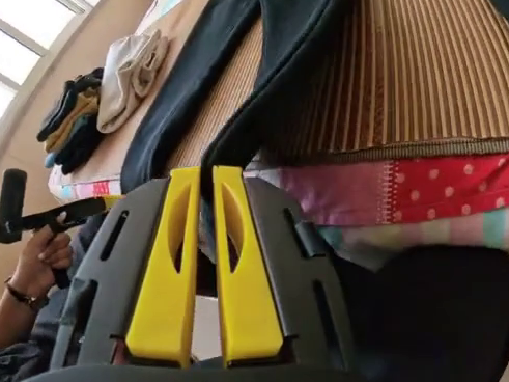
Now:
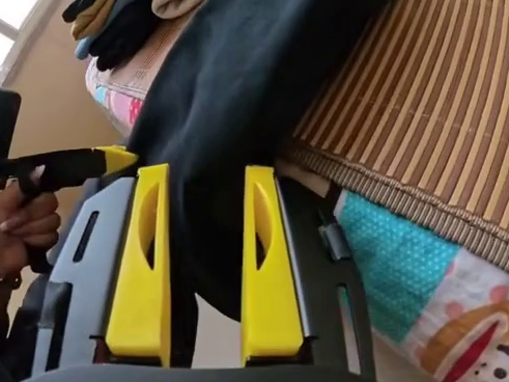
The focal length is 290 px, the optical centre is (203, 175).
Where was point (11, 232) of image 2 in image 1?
[44, 260]
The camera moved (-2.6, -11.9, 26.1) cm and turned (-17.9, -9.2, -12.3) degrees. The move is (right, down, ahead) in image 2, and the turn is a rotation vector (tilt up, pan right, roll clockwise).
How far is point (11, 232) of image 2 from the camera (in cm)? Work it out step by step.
Match in image 1: (44, 260)
Lens distortion: too large to triangulate
Estimated depth ≈ 24.9 cm
